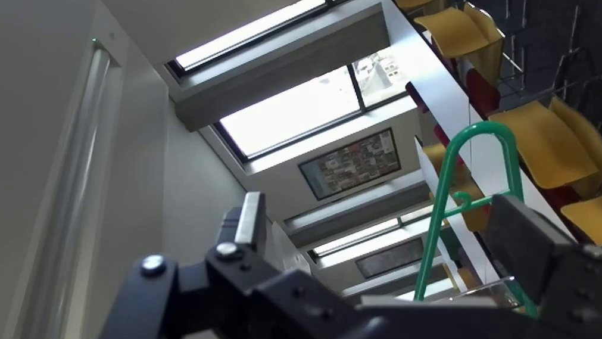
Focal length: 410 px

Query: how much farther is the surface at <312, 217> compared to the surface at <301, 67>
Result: 1.85 m
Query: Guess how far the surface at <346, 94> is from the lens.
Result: 4.61 m
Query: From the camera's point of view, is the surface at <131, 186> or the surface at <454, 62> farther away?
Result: the surface at <454, 62>
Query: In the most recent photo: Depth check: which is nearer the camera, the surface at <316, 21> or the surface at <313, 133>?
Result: the surface at <316, 21>
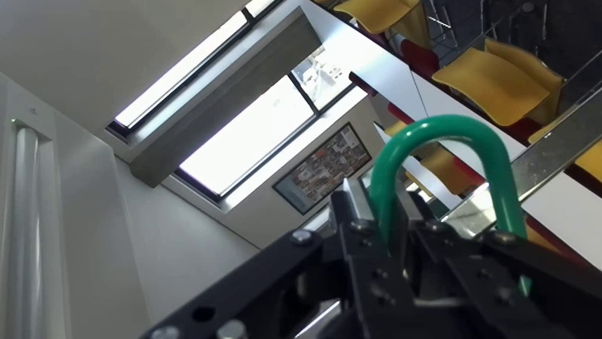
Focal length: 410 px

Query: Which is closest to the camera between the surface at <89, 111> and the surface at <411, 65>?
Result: the surface at <411, 65>
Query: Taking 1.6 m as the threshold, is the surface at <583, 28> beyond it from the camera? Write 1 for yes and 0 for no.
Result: 1
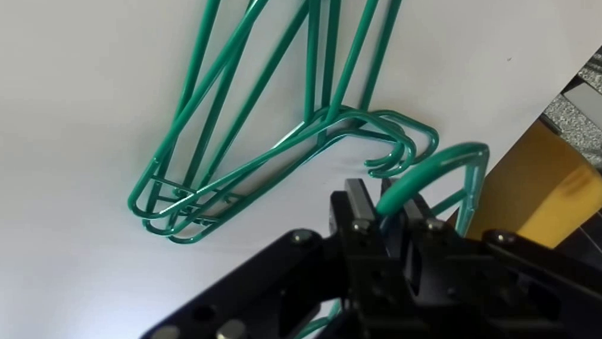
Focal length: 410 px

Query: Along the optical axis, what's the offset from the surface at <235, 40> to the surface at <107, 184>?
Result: 0.11 m
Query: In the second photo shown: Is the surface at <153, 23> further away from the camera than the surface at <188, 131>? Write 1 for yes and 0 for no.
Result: 0
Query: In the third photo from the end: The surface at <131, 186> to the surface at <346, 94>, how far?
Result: 3.23 m
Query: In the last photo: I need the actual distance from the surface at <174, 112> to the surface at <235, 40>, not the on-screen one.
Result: 0.10 m
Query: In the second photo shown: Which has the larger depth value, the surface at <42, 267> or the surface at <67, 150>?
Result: the surface at <67, 150>
